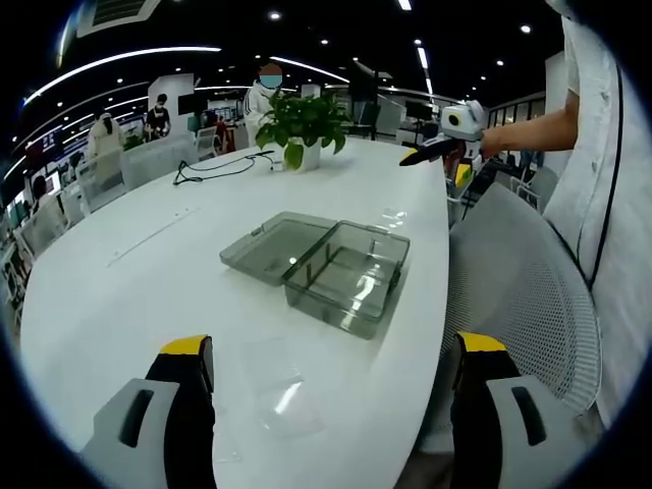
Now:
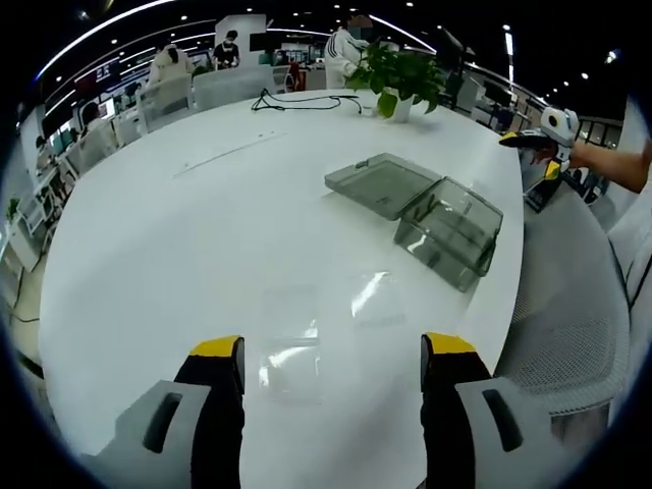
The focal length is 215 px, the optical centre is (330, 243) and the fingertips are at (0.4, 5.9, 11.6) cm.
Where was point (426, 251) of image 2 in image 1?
[317, 309]
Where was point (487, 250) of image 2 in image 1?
[391, 285]
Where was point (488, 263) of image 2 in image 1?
[394, 299]
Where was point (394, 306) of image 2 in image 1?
[289, 370]
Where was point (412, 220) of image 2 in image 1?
[300, 280]
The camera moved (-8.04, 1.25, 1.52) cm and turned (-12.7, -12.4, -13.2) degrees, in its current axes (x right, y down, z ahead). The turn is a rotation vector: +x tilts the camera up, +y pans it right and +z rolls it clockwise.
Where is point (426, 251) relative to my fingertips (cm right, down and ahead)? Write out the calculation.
Same point in image 1: (317, 309)
Lens distortion: too large to triangulate
Depth by eye ≈ 22.0 cm
Right of the camera ≈ 10.5 cm
Down from the camera ≈ 0.9 cm
From the fingertips = (right, down, depth) − fingertips = (10.5, 0.9, 22.0) − (0.4, 5.9, 11.6) = (10.1, -5.0, 10.4) cm
Would closing now pinch that exact spot? no
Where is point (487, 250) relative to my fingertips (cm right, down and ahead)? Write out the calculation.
Same point in image 1: (391, 285)
Lens distortion: too large to triangulate
Depth by eye ≈ 21.9 cm
Right of the camera ≈ 19.8 cm
Down from the camera ≈ 0.9 cm
From the fingertips = (right, down, depth) − fingertips = (19.8, 0.9, 21.9) − (0.4, 5.9, 11.6) = (19.4, -5.0, 10.3) cm
Would closing now pinch that exact spot? no
